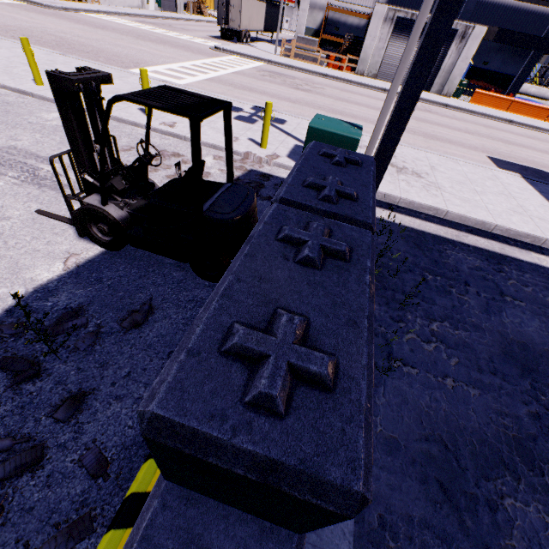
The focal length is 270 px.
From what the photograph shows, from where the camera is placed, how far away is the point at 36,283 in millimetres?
3639

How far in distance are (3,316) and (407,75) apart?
5.90m

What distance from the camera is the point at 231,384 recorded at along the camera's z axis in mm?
1212

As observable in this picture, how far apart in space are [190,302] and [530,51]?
4208 centimetres

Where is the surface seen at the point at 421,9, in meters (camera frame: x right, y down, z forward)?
(2.95, -5.30, 5.50)

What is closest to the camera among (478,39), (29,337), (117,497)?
(117,497)

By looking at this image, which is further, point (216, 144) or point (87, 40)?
point (87, 40)

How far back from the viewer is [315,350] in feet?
4.56

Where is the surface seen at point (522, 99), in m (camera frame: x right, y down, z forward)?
(27.72, -19.58, 30.64)

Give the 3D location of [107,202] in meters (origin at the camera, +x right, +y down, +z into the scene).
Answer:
(-2.32, -1.01, 3.82)

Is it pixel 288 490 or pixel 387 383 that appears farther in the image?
pixel 387 383

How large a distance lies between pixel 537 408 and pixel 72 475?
20.3 feet

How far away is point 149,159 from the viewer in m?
3.74

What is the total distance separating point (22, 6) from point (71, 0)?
1114 cm

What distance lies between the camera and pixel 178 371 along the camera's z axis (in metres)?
1.21

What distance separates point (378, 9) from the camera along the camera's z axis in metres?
22.6

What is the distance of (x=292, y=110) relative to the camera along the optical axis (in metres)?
13.1

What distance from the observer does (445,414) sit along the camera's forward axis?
4023 millimetres

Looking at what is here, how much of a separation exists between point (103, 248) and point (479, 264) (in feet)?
26.2

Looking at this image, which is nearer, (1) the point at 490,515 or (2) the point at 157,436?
(2) the point at 157,436

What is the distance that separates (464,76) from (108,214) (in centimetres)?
3855

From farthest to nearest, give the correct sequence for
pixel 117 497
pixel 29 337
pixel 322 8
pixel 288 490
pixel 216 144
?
pixel 322 8
pixel 216 144
pixel 29 337
pixel 117 497
pixel 288 490

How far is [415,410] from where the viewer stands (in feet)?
13.1
